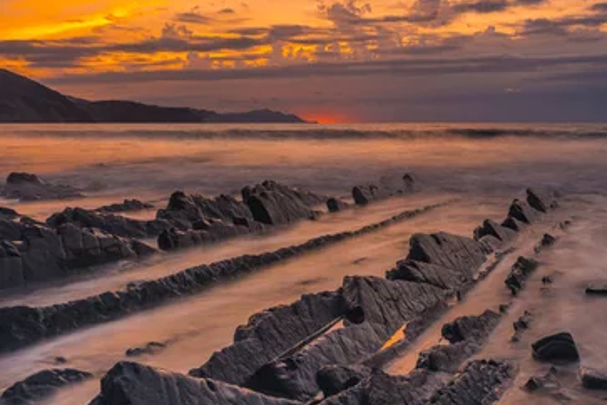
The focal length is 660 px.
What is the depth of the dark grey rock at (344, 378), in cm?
494.5
